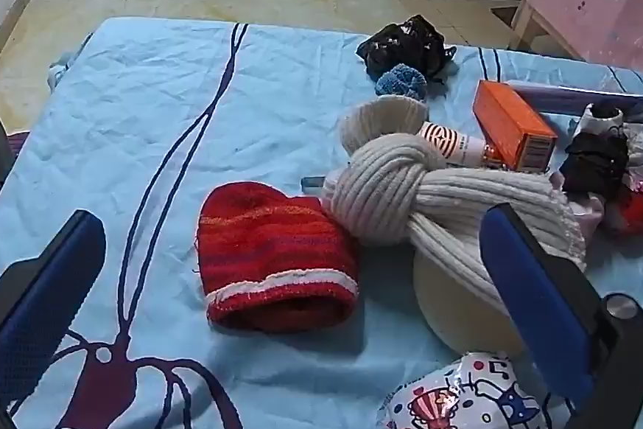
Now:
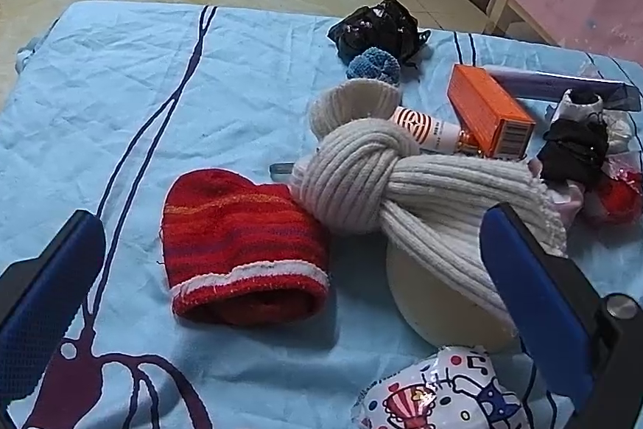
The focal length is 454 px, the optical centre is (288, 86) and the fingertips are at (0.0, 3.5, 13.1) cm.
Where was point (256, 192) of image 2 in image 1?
[288, 204]
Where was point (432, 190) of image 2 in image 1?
[458, 202]
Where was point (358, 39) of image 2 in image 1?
[386, 56]
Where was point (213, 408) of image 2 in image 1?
[244, 411]
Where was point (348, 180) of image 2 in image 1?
[378, 193]
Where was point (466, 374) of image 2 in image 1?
[488, 379]
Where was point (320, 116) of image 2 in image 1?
[350, 131]
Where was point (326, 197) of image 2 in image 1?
[356, 209]
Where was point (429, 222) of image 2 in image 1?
[455, 233]
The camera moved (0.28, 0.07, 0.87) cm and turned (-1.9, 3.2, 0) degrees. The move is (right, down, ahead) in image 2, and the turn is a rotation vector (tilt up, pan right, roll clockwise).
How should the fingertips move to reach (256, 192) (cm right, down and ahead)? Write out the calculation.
In image 1: (288, 204)
Lens distortion: small
Without the rotation = (288, 204) rotated by (1.9, -3.2, 0) degrees = (263, 188)
Disparity in x = 263 - 256 = 7 px, too small to triangulate
Estimated depth: about 20.7 cm
Right of the camera = (x - centre x) * depth / focal length = (256 - 288) * 20.7 / 454 = -1.5 cm
Down from the camera = (y - centre y) * depth / focal length = (192 - 86) * 20.7 / 454 = 4.8 cm
From the fingertips = (right, down, depth) - fingertips = (-1.5, 4.8, 20.7) - (0.0, 3.5, 13.1) = (-1.5, 1.3, 7.6) cm
Would the fingertips close on that exact spot? no
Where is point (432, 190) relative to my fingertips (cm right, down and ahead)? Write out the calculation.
In image 1: (458, 202)
Lens distortion: too large to triangulate
Estimated depth: about 16.5 cm
Right of the camera: about 5.5 cm
Down from the camera: about 4.0 cm
From the fingertips = (right, down, depth) - fingertips = (5.5, 4.0, 16.5) - (0.0, 3.5, 13.1) = (5.5, 0.5, 3.4) cm
Would the fingertips close on that exact spot? no
